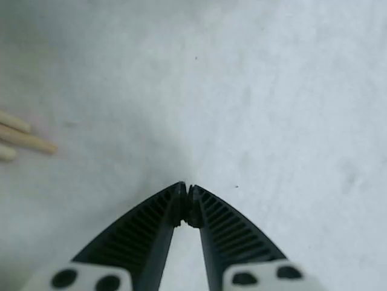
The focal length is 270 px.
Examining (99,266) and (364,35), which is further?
(364,35)

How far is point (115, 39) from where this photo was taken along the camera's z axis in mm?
120

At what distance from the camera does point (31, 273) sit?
0.124 meters

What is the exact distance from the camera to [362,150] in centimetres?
15.1

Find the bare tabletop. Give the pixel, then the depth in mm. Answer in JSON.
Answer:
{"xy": [273, 91], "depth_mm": 136}

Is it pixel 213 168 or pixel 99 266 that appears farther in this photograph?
pixel 213 168

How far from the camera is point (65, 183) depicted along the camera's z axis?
0.402ft

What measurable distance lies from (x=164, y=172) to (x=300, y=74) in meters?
0.083

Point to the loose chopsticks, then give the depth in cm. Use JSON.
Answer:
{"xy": [24, 138], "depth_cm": 11.5}

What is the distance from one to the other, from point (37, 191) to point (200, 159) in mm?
74

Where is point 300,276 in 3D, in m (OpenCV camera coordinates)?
(0.029, 0.037, 0.078)

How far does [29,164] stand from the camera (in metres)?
0.119

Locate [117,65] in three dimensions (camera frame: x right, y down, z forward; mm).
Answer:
(-36, -36, 121)

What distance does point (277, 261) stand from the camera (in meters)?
0.083

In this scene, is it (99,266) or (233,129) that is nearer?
(99,266)

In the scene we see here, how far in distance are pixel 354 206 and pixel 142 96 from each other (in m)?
0.133

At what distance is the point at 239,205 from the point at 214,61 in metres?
0.073

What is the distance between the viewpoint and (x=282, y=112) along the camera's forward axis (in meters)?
0.138

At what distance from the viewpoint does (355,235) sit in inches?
6.35
